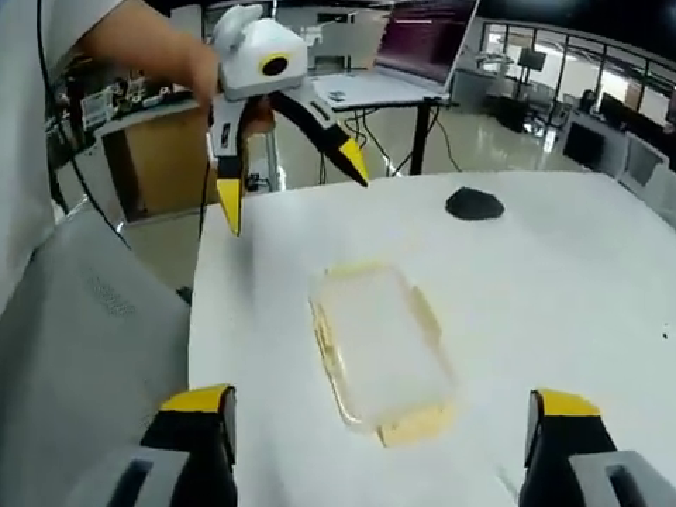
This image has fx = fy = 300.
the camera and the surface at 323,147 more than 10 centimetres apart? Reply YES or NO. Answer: YES.
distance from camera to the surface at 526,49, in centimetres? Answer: Around 320.3 centimetres.
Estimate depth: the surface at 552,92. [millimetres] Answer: Around 3412 millimetres.
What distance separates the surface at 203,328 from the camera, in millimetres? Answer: Around 285 millimetres.
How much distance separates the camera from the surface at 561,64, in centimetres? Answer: Around 308.3 centimetres.
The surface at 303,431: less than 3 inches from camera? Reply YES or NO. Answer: NO.
